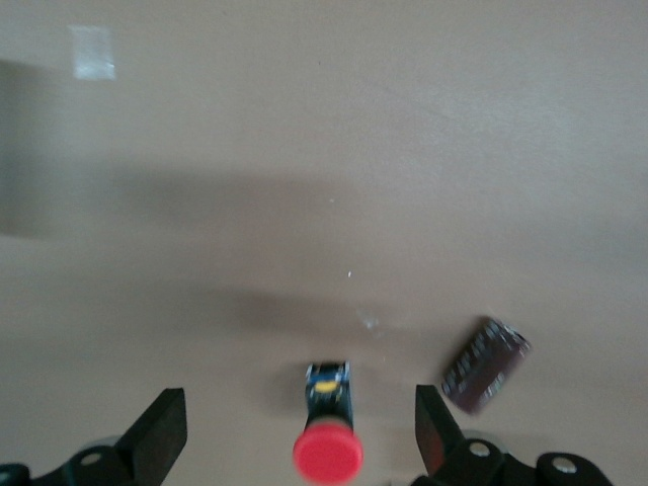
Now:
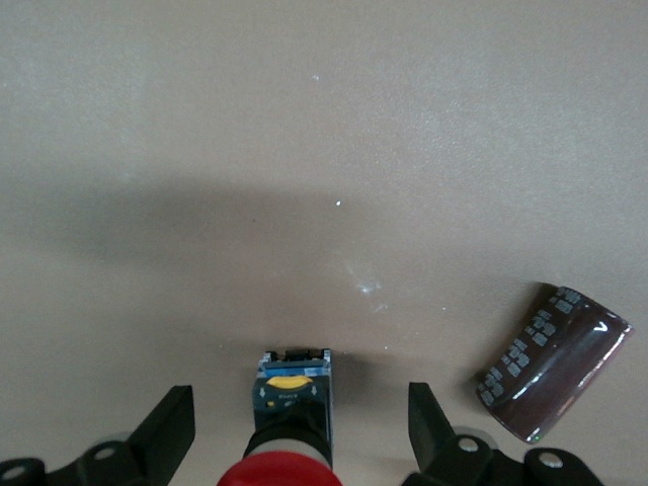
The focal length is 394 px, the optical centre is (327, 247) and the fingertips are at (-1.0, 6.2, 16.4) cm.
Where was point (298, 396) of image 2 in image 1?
[332, 394]
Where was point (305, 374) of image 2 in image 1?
[335, 379]
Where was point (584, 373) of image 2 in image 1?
[503, 375]
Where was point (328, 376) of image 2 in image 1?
[348, 381]
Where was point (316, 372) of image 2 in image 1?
[341, 377]
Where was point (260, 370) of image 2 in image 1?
[308, 377]
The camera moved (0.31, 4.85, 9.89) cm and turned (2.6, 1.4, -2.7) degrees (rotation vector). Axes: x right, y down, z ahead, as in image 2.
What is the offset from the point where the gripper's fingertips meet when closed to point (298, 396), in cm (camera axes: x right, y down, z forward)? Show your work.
Match in image 1: (332, 394)
Lens distortion: small
Without the rotation = (332, 394) rotated by (-2.6, -1.4, 2.7) degrees = (315, 415)
Parallax in y = 415 - 396 = 19 px
Pixels from centre = 415 - 247 = 168 px
Depth = (focal length * move down - pixels from centre * move ahead) / parallax = (394 * 4.85 - 168 * 9.89) / 19 = (1910.9 - 1661.52) / 19 = 249.38 / 19 = 13.1 cm
Right of the camera = (x - centre x) * depth / focal length = (298 - 327) * 13.1 / 394 = -1.0 cm
Down from the camera = (y - centre y) * depth / focal length = (396 - 247) * 13.1 / 394 = 5.0 cm
From the fingertips = (right, down, depth) - fingertips = (-1.0, 5.0, 13.1) - (-1.0, 6.2, 16.4) = (0.0, -1.2, -3.3) cm
Between the fingers? maybe
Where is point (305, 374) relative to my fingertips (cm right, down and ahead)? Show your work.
Match in image 1: (335, 379)
Lens distortion: small, but there's too little parallax to triangulate reliably
Estimated depth ≈ 15.0 cm
Right of the camera = (x - centre x) * depth / focal length = (305 - 327) * 15.0 / 394 = -0.8 cm
Down from the camera = (y - centre y) * depth / focal length = (374 - 247) * 15.0 / 394 = 4.8 cm
From the fingertips = (right, down, depth) - fingertips = (-0.8, 4.8, 15.0) - (-1.0, 6.2, 16.4) = (0.2, -1.4, -1.4) cm
Between the fingers? maybe
